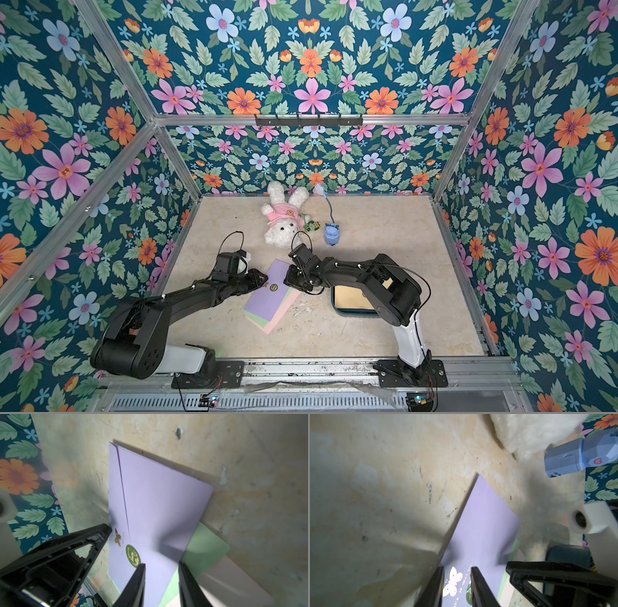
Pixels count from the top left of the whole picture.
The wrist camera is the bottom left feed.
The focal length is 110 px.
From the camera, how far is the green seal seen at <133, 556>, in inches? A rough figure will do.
6

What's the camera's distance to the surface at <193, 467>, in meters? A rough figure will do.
0.07

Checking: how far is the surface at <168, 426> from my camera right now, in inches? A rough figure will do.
3

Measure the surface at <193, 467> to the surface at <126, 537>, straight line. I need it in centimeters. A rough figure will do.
11

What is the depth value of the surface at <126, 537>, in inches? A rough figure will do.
6

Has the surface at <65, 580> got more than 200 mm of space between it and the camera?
No.

